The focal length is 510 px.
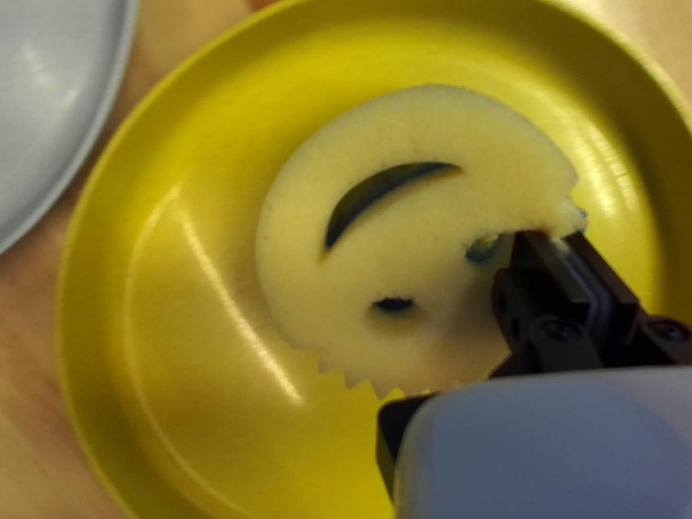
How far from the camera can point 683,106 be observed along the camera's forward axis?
0.18 meters

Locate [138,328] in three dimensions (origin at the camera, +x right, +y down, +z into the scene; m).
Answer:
(-0.082, 0.027, 0.199)

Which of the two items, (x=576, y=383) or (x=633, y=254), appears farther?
(x=633, y=254)

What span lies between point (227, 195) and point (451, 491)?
0.15m

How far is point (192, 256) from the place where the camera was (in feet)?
0.64

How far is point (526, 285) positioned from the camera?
0.14 meters

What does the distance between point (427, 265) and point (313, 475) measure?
125mm

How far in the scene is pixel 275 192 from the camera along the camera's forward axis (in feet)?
0.49

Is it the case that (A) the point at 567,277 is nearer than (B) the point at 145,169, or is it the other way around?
(A) the point at 567,277

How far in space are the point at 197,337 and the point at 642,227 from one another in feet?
0.61

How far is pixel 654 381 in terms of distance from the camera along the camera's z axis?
0.08 meters

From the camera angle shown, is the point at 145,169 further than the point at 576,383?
Yes

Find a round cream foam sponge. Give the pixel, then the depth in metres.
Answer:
(418, 211), 0.146 metres

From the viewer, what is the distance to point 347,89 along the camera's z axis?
0.605 ft

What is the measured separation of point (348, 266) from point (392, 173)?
31 millimetres

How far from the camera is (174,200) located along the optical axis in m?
0.19

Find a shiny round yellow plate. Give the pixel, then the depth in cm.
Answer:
(160, 394), 20.7 cm

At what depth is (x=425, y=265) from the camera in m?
0.15

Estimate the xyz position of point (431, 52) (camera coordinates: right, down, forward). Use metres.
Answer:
(0.031, -0.074, 0.184)
